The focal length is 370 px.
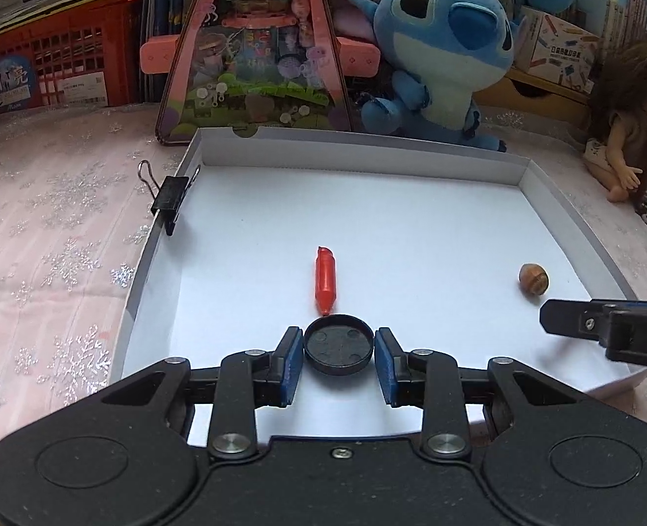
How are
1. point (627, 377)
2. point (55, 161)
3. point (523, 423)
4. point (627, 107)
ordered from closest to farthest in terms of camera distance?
1. point (523, 423)
2. point (627, 377)
3. point (55, 161)
4. point (627, 107)

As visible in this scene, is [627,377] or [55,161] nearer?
[627,377]

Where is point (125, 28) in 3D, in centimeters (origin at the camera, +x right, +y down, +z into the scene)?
(-21.5, -24.4, 28.8)

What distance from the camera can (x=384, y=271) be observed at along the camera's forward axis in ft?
0.72

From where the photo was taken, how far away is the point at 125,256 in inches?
7.94

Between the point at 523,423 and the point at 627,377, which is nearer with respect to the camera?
the point at 523,423

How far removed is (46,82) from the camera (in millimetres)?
305

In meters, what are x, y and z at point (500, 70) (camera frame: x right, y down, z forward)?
(0.170, -0.185, 0.289)

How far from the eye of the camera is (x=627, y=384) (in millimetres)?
149

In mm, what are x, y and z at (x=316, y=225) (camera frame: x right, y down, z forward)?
(-5, -25, 242)

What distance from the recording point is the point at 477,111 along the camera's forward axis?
0.32 m

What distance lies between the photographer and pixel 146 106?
344 mm

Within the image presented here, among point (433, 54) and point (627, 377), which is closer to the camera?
point (627, 377)

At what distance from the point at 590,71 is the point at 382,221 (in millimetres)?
449

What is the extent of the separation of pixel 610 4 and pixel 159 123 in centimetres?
61.6

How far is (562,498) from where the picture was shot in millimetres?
39

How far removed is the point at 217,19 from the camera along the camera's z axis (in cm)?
24.7

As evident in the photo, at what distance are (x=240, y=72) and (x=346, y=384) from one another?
0.867 ft

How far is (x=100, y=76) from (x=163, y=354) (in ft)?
1.13

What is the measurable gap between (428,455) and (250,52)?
316mm

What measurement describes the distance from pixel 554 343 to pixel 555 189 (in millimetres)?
148

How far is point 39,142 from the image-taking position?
28.2cm

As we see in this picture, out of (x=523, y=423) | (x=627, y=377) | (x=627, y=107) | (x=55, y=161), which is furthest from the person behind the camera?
(x=627, y=107)
